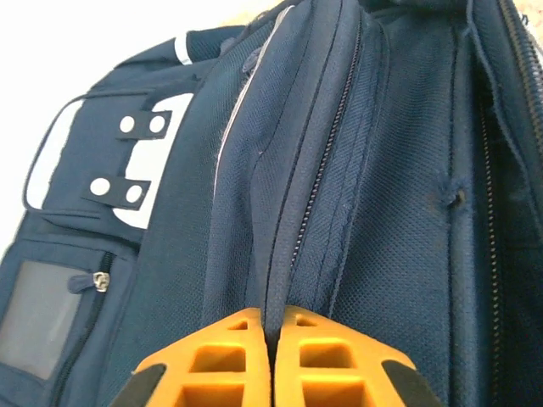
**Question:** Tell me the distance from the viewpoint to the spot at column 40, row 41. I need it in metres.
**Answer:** That's 0.337m.

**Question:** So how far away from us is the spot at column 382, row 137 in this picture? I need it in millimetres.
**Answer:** Depth: 119mm.

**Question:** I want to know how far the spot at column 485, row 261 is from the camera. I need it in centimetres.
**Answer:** Estimated at 9.7cm.

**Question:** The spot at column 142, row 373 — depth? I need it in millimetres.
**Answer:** Maybe 61mm.

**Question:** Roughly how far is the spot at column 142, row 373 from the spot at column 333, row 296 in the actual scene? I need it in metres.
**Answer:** roughly 0.056m

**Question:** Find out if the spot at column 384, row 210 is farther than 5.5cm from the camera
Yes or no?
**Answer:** Yes

